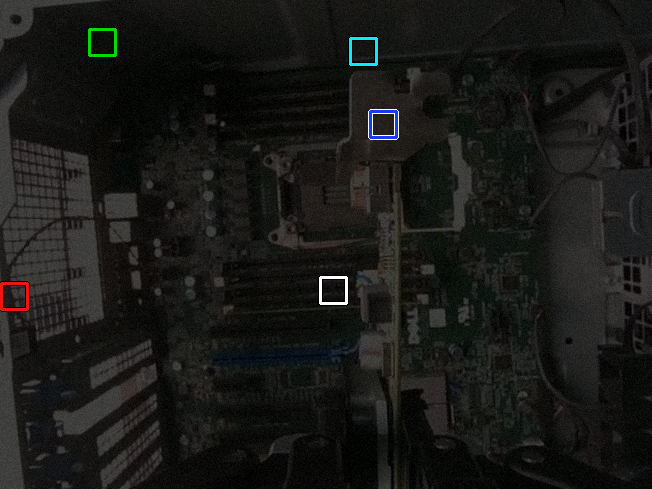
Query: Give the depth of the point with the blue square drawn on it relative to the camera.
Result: 12.7cm
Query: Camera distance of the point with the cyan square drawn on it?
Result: 34.3cm
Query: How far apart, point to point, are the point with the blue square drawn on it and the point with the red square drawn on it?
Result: 23.0cm
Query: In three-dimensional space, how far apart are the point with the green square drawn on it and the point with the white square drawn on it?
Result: 21.6cm
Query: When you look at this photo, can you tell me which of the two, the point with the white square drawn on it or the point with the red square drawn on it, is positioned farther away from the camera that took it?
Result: the point with the white square drawn on it
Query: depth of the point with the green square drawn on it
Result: 30.2cm
